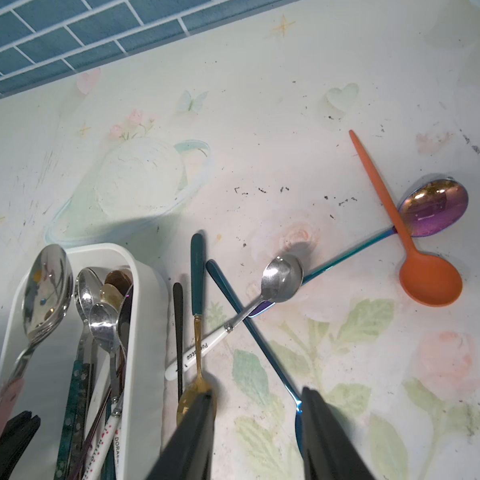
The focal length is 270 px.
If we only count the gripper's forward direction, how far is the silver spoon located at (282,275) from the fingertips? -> about 0.154 meters
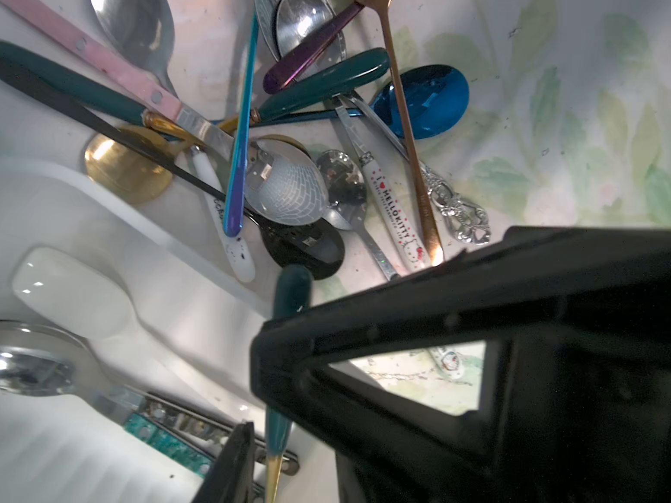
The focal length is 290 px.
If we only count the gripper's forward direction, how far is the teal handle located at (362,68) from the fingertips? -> about 0.133 meters
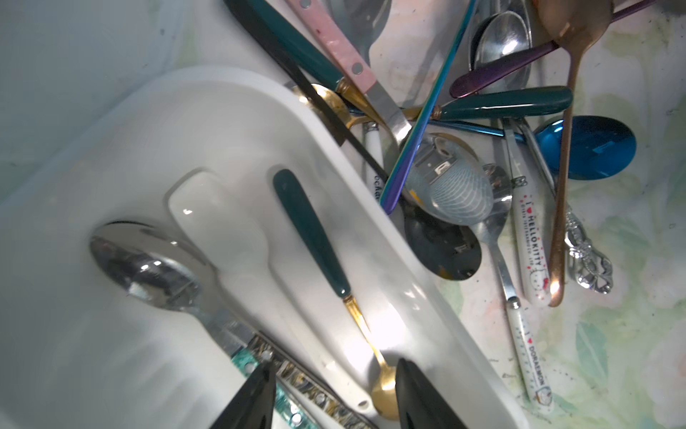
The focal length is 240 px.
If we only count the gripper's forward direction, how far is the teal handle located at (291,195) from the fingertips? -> about 0.078 meters
